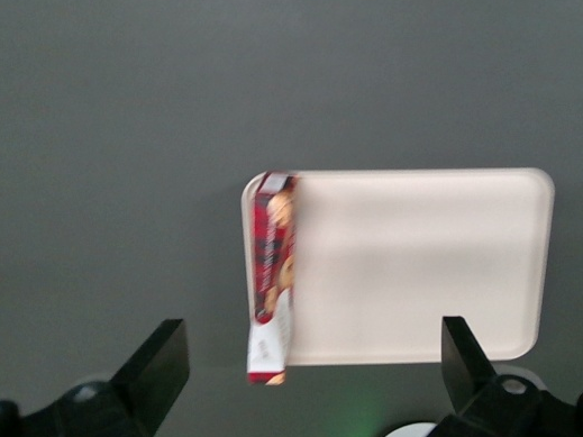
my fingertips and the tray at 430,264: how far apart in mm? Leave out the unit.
384
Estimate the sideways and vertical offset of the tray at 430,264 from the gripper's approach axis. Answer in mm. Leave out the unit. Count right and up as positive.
119, -109
